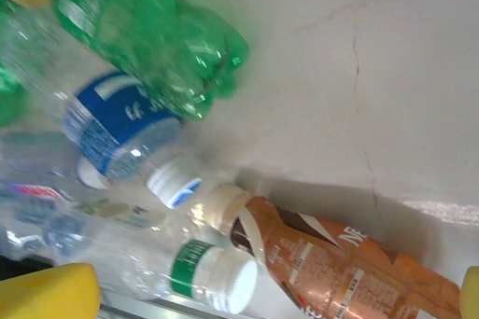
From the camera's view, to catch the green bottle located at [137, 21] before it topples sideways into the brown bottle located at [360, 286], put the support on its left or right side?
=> Right.
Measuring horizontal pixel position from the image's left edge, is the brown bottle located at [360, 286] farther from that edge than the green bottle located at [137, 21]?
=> Yes.
